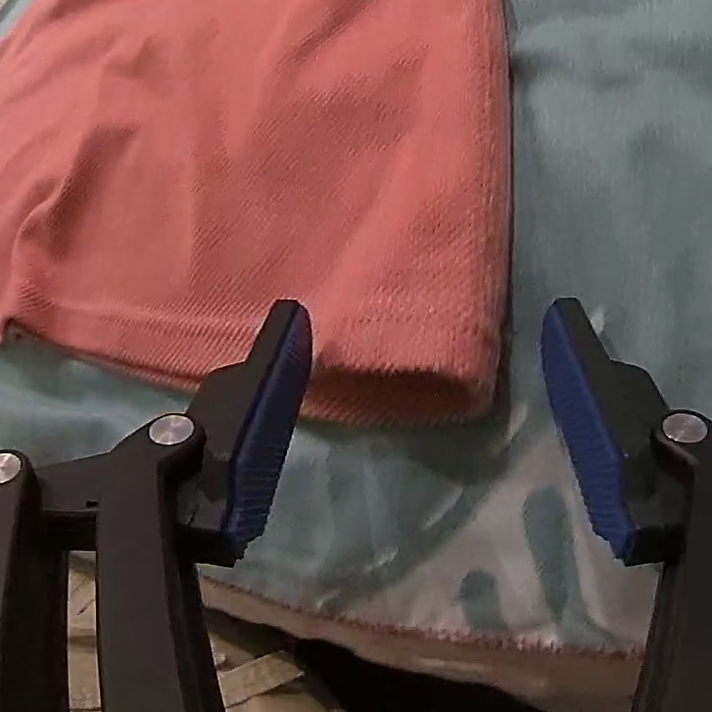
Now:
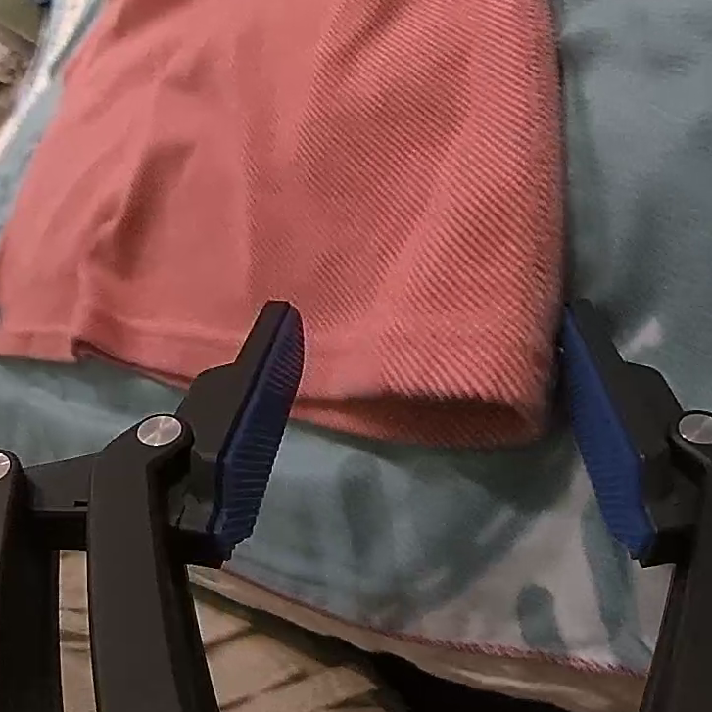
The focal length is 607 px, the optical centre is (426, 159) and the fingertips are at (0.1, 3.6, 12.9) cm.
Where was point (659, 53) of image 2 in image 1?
[604, 73]
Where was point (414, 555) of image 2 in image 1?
[358, 538]
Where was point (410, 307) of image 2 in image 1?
[361, 292]
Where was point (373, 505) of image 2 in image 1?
[315, 486]
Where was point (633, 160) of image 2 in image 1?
[576, 166]
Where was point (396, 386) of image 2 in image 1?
[345, 368]
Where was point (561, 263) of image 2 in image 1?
[507, 256]
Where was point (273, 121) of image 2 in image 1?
[222, 112]
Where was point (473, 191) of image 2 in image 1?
[425, 187]
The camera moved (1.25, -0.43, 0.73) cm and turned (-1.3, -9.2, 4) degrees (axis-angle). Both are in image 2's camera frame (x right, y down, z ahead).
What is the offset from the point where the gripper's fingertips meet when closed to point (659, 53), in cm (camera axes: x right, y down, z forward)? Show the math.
Match in image 1: (604, 73)
Lens distortion: too large to triangulate
Depth by eye ≈ 12.7 cm
Right of the camera ≈ 5.2 cm
Down from the camera ≈ -2.4 cm
From the fingertips = (right, down, depth) - fingertips = (5.2, -2.4, 12.7) - (0.1, 3.6, 12.9) = (5.1, -6.0, -0.2) cm
Between the fingers? no
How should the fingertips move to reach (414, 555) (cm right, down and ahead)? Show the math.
Match in image 1: (358, 538)
Lens distortion: too large to triangulate
Depth by eye ≈ 11.1 cm
Right of the camera ≈ -0.3 cm
Down from the camera ≈ 8.6 cm
From the fingertips = (right, down, depth) - fingertips = (-0.3, 8.6, 11.1) - (0.1, 3.6, 12.9) = (-0.4, 5.0, -1.8) cm
Between the fingers? no
